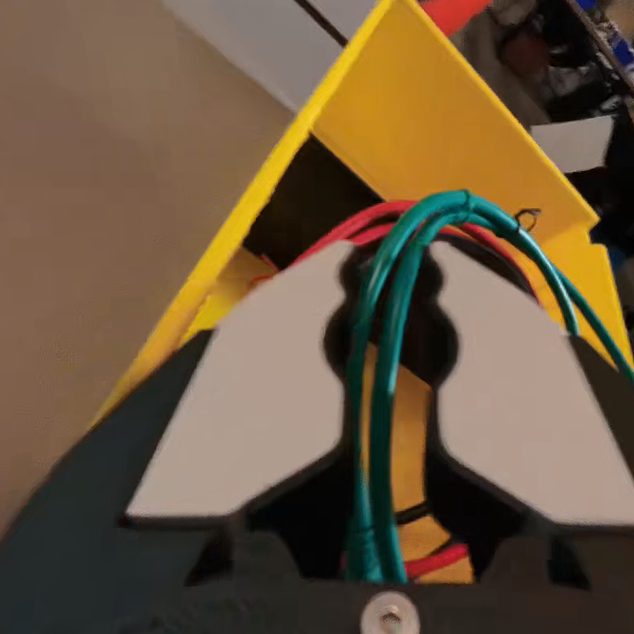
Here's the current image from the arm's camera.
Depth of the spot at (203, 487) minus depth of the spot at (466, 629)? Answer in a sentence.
The spot at (203, 487) is farther by 2.1 cm.
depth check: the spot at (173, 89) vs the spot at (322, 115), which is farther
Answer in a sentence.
My answer is the spot at (322, 115).
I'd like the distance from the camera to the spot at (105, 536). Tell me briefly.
Roughly 6.9 cm.
